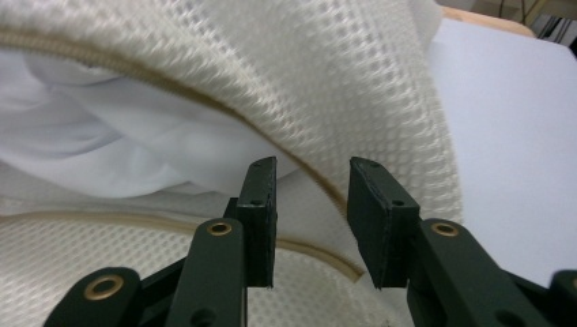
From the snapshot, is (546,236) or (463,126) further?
(463,126)

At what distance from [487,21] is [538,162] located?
27.9 centimetres

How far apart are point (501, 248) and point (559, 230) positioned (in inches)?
1.66

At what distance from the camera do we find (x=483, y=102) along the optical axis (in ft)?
0.758

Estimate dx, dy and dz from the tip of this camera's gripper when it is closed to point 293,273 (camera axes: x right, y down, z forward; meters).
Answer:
(-0.006, 0.044, 0.023)

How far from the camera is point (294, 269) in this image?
0.135 metres

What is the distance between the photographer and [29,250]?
0.136 metres

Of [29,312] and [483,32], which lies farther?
[483,32]

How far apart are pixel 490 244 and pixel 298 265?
10.4 centimetres

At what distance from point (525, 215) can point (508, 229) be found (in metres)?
0.018

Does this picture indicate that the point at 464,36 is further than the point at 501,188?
Yes

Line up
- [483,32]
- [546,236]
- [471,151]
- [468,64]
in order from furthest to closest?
[483,32]
[468,64]
[471,151]
[546,236]

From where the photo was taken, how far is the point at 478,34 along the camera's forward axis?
1.001 feet

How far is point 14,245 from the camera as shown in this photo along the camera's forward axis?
13.7 cm

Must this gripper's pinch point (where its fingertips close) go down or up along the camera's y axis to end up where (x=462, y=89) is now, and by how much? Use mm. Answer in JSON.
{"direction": "up", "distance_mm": 67}

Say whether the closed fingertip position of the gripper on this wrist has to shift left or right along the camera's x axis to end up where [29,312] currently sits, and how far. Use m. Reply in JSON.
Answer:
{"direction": "left", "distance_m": 0.103}

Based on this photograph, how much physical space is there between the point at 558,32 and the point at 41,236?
1701 mm

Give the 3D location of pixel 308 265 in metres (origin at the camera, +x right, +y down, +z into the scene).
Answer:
(0.009, 0.047, 0.137)

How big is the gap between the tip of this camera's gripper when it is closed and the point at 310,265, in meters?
0.047

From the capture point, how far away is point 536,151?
0.202 m

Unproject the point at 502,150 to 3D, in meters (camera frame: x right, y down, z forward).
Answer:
(0.147, -0.009, 0.200)

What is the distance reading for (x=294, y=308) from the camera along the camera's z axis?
12.8 centimetres

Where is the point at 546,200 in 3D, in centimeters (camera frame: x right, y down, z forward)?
(15.6, 2.3, 17.7)

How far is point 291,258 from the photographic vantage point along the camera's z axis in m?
0.138

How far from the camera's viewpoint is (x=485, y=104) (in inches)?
9.06

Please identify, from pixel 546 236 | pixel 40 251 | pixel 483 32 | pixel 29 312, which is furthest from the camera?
pixel 483 32

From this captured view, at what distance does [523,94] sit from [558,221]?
4.87 inches
